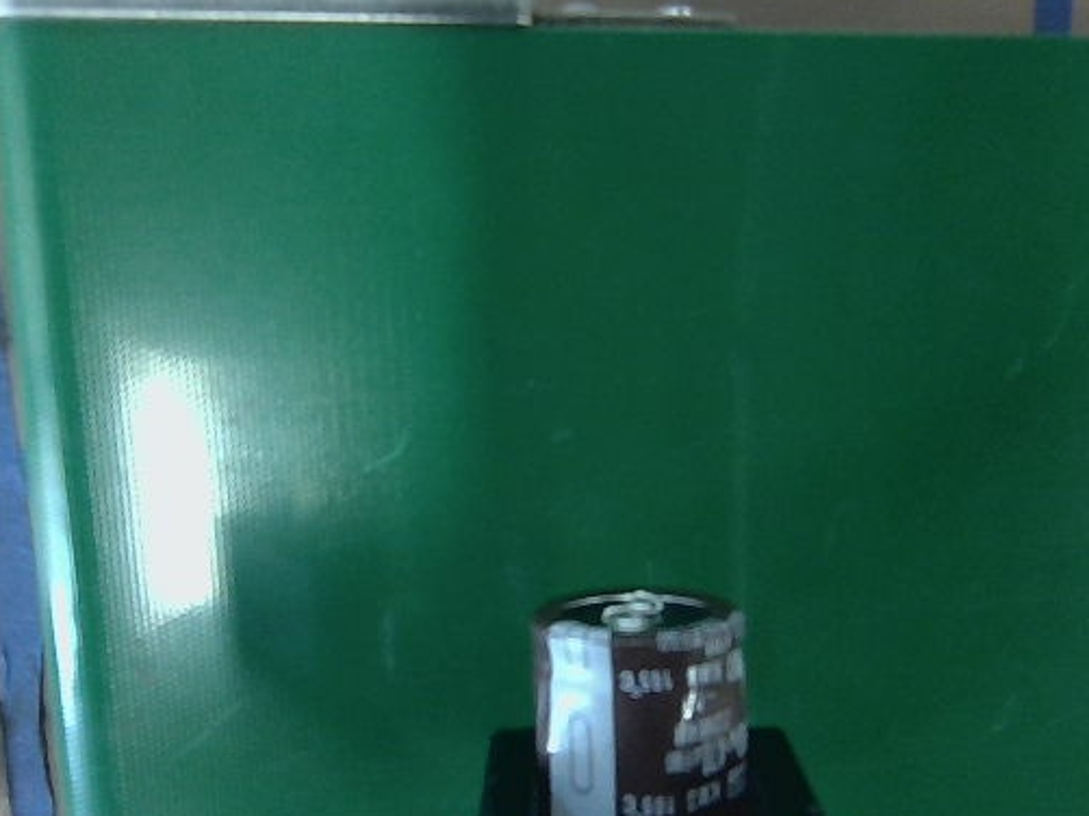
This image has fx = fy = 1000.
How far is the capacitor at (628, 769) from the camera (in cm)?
13.5
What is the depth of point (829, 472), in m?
0.17
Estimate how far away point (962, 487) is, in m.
0.18
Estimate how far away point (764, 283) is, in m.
0.17
